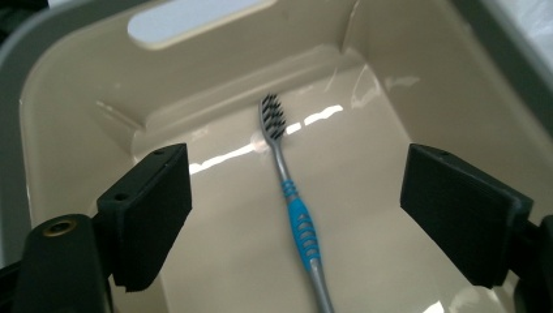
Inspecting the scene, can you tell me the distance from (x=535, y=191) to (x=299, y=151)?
0.115 meters

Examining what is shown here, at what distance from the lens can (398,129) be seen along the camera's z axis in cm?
18.0

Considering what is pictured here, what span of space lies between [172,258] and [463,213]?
0.159 m

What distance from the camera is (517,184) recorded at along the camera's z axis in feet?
0.373

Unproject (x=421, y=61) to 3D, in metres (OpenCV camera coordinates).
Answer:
(0.072, -0.047, 0.139)

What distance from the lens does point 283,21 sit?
0.167 metres

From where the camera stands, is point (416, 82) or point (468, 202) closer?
point (468, 202)

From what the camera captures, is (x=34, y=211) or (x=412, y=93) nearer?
(x=34, y=211)

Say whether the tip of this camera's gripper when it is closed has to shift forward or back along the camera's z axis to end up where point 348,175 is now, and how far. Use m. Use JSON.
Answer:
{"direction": "forward", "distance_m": 0.065}

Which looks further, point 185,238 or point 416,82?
point 185,238

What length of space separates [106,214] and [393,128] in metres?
0.165

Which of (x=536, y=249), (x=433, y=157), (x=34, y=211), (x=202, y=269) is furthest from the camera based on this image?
(x=202, y=269)

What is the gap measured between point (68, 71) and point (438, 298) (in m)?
0.228

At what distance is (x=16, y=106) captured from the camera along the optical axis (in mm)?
122

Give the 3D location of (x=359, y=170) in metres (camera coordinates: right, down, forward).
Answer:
(0.052, 0.008, 0.177)

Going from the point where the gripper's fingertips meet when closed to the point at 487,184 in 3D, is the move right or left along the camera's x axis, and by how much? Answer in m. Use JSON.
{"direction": "right", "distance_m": 0.045}

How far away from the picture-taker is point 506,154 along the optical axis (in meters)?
0.112

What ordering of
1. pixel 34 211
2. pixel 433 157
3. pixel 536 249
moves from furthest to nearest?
pixel 34 211 > pixel 433 157 > pixel 536 249

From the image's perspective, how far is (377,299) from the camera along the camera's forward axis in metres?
0.159

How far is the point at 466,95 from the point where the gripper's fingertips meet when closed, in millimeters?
77

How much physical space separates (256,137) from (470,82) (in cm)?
12.0

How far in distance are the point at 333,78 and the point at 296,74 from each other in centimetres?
2.5

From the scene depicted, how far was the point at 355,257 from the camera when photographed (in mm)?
165

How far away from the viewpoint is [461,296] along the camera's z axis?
155 millimetres

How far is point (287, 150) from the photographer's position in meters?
0.185

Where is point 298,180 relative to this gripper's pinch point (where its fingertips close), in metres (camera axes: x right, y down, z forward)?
(0.004, 0.013, 0.067)

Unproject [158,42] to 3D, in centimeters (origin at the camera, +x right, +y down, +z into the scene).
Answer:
(-6.4, -6.2, 15.3)
